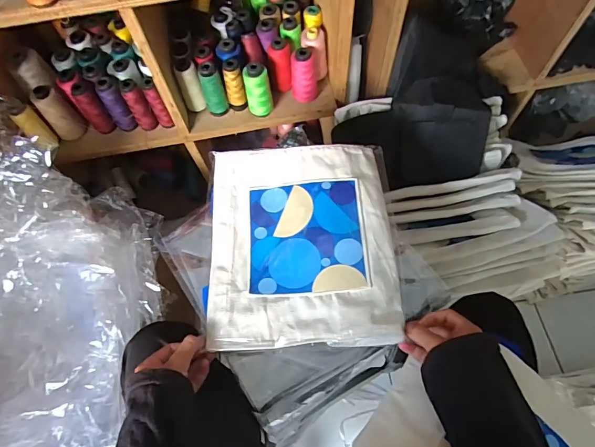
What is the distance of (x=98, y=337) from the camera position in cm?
60.0

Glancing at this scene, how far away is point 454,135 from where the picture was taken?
74.0 centimetres

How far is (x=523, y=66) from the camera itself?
33.48 inches

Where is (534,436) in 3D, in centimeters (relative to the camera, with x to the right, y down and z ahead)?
(22.7, 20.3, 37.5)

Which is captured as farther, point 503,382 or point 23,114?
point 23,114

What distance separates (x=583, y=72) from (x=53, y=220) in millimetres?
1100

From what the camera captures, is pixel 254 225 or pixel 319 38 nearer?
pixel 254 225

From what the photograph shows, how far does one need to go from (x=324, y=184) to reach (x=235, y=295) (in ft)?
0.640

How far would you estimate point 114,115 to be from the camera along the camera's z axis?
78.7 cm

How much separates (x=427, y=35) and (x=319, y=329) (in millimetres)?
612

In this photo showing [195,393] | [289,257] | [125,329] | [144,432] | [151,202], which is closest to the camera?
[144,432]

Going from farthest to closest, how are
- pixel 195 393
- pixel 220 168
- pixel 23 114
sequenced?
pixel 23 114 > pixel 220 168 > pixel 195 393

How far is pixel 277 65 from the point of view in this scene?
789 mm

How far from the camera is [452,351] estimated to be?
415 mm

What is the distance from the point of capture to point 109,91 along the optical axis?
74.5 cm

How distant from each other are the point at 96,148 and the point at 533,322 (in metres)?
1.099

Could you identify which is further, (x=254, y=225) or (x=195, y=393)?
(x=254, y=225)

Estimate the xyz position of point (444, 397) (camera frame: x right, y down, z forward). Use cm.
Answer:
(15.3, 18.1, 40.8)

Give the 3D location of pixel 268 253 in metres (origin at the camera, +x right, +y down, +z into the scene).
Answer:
(-0.040, 0.040, 0.533)

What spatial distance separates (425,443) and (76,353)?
512 mm

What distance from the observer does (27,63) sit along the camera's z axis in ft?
2.566

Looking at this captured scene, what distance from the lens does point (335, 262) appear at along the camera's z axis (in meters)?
0.513

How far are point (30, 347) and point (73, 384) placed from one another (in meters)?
0.161
